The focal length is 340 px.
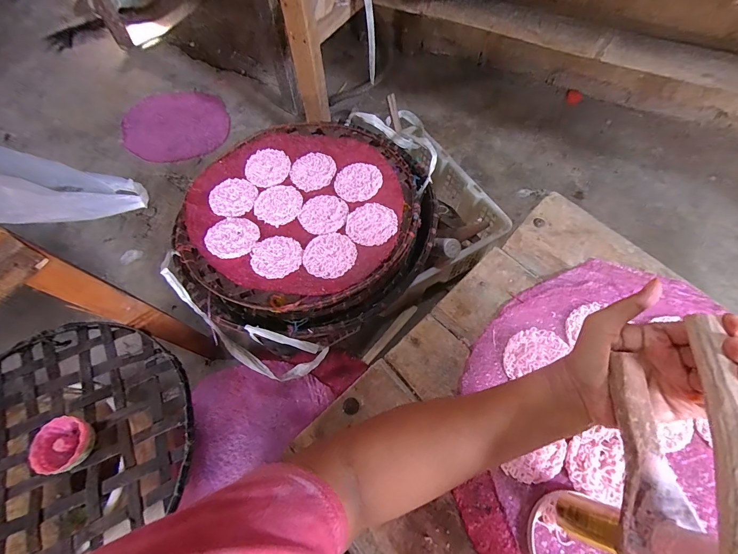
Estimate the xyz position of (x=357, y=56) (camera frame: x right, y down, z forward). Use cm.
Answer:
(-4.2, -82.6, 127.0)

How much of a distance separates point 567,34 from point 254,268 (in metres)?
0.730

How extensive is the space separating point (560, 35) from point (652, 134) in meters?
0.648

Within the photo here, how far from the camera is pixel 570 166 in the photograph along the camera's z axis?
1002 mm

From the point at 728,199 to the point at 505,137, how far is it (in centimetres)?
60.8

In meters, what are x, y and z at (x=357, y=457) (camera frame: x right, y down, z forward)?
(-0.009, 0.147, 0.277)

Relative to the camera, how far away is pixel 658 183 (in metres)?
0.954

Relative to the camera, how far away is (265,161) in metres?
0.627

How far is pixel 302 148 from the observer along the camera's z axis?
2.101ft

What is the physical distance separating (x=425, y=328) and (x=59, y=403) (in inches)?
20.92

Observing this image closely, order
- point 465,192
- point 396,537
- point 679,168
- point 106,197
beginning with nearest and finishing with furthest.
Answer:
point 106,197 < point 396,537 < point 465,192 < point 679,168

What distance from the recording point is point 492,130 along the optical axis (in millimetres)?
1082

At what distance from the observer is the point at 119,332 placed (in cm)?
50.4

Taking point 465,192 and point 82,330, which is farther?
point 465,192

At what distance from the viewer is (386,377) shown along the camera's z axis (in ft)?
1.302

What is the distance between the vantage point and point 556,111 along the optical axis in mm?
1134

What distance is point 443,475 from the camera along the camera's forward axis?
284 millimetres

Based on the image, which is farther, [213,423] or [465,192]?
[465,192]

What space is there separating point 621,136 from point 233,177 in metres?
1.152

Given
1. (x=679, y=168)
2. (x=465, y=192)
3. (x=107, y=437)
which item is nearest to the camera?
(x=107, y=437)

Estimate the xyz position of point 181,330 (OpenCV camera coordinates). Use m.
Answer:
(-0.350, 0.100, 0.634)

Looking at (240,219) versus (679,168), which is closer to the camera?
(240,219)

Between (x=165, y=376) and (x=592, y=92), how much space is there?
144.1 cm
